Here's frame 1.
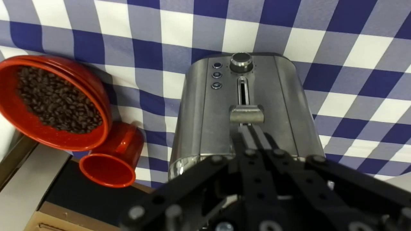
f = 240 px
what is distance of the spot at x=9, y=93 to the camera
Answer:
The camera is 33.8 cm from the spot at x=9, y=93.
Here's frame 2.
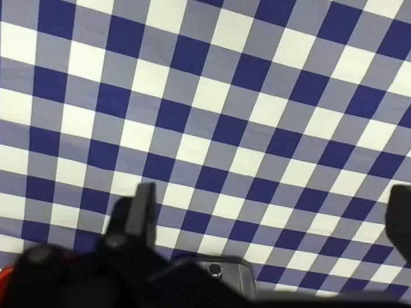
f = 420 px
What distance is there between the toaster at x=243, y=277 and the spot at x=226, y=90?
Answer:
My estimate is 31.4 cm.
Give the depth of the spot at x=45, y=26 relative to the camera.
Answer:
It's 48.3 cm away.
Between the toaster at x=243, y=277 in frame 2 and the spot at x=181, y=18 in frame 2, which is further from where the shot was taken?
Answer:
I think the toaster at x=243, y=277 in frame 2.
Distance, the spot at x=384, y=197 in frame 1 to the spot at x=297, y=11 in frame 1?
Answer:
The distance is about 23.5 cm.
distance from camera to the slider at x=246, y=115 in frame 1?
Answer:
Approximately 19.2 cm.
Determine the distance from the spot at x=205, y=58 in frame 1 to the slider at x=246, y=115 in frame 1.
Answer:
That's roughly 13.6 cm.
